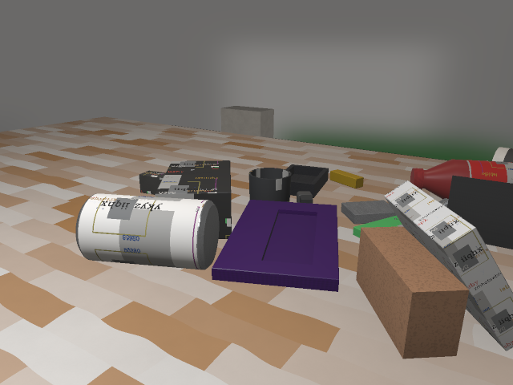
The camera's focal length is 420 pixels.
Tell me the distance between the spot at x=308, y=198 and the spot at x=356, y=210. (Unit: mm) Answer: 68
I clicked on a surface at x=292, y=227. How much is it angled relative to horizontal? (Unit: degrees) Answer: 0
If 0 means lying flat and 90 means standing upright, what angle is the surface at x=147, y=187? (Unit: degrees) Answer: 90
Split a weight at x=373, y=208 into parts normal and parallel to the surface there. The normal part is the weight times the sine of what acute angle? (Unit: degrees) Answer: 90
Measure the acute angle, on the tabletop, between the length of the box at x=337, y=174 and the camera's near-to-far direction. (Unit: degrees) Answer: 35
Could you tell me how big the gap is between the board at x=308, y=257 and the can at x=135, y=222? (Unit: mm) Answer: 6
